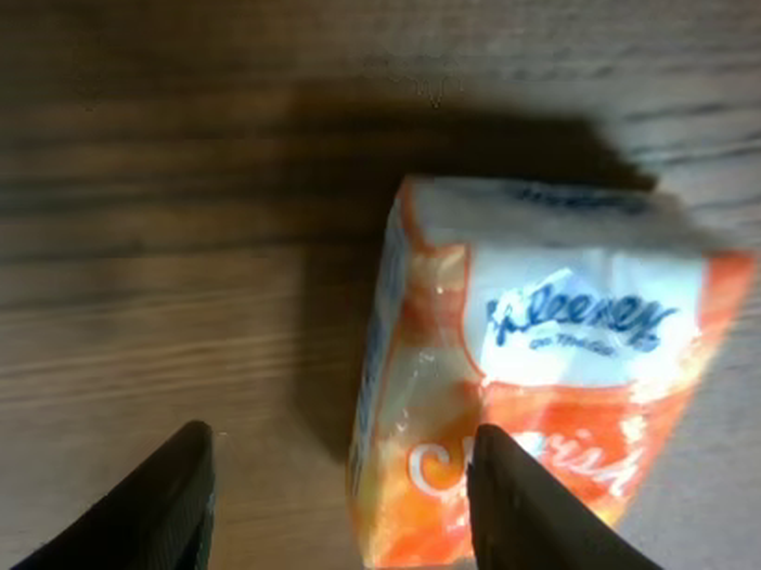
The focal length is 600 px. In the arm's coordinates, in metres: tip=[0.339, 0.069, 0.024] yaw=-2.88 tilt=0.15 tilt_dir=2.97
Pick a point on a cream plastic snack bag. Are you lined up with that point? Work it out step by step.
Cream plastic snack bag: pixel (557, 297)
Spot straight below the gripper: (318, 330)
Error right in the image ~ 0.034 m
Error up in the image ~ 0.025 m
Image right, in the arm's axes = (cos(yaw), sin(yaw)) = (cos(-2.88), sin(-2.88)) = (-0.966, -0.259)
Image up, in the arm's axes = (-sin(yaw), cos(yaw)) = (0.259, -0.966)
Move = error right * image right + error up * image up = 0.034 * (-0.966, -0.259) + 0.025 * (0.259, -0.966) = (-0.026, -0.033) m
Goal = tip + move = (0.339, 0.069) + (-0.026, -0.033) = (0.313, 0.036) m
Length of the move = sqrt((-0.026)**2 + (-0.033)**2) = 0.042 m
Lined up (within 0.02 m)? 0.042 >= 0.02, so no
